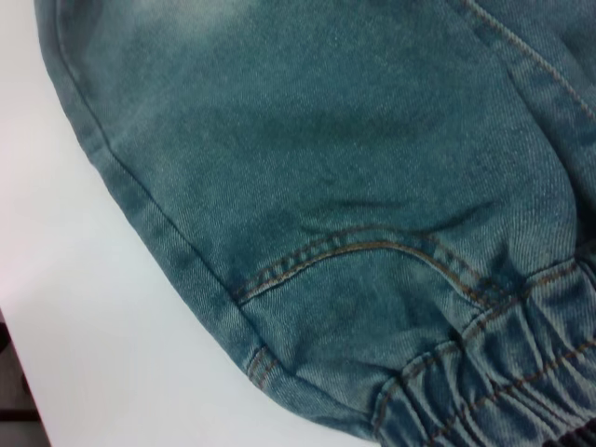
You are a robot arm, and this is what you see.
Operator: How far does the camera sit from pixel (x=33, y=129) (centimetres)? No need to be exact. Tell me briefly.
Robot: Seen from the camera, pixel (x=33, y=129) lies at a depth of 33 cm.
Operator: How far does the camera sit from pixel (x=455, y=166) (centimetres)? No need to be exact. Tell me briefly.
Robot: Seen from the camera, pixel (x=455, y=166) lies at a depth of 22 cm.
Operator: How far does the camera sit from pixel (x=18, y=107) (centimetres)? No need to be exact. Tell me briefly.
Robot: Seen from the camera, pixel (x=18, y=107) lies at a depth of 34 cm.
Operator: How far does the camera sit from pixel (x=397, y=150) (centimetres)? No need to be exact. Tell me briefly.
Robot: Seen from the camera, pixel (x=397, y=150) lies at a depth of 23 cm.
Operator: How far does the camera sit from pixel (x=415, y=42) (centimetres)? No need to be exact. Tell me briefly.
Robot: Seen from the camera, pixel (x=415, y=42) lies at a depth of 24 cm.
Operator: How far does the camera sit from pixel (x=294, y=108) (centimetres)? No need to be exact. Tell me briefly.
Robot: Seen from the camera, pixel (x=294, y=108) lies at a depth of 25 cm.
